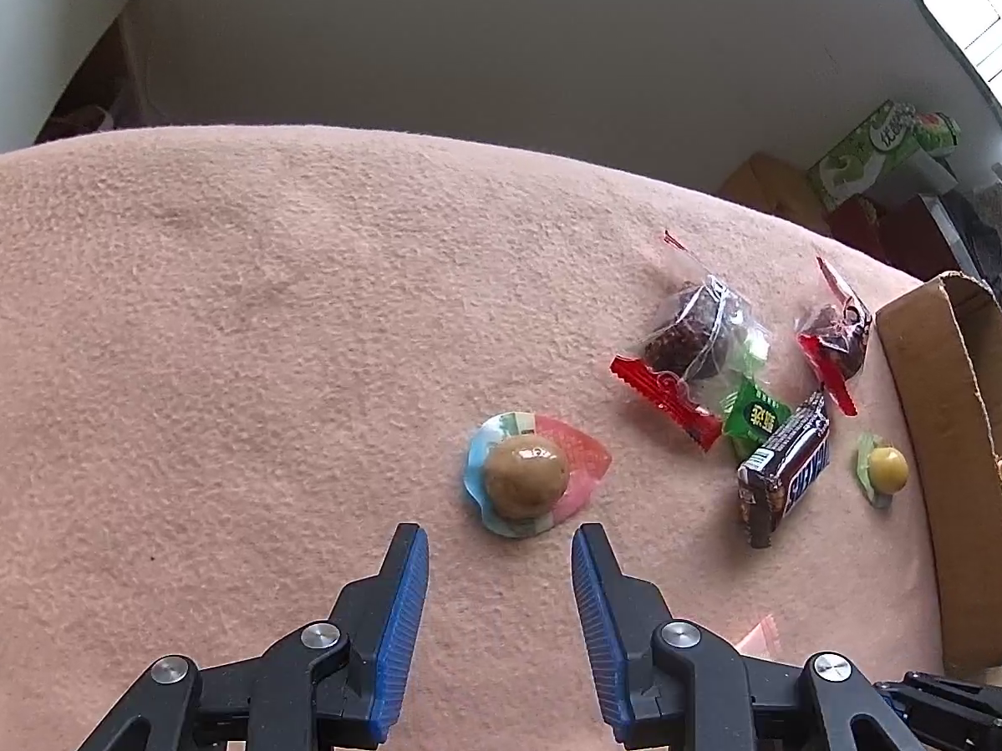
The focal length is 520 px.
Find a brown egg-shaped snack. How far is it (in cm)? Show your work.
Pixel: (526, 474)
Opposite edges: (486, 489), (567, 462)
Apparent span = √((567 − 486)² + (489 − 462)²) = 85 px
Real span ≈ 2.7 cm
Distance from the camera = focal length × real span ÷ apparent span = 520 × 2.7 ÷ 85 = 16.5 cm
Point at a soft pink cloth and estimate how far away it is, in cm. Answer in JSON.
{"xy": [155, 383], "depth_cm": 14.1}
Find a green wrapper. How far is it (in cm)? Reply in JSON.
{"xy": [753, 413], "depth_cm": 19.7}
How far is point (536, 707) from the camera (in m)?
0.148
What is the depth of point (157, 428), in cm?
13.8
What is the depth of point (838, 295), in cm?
23.4
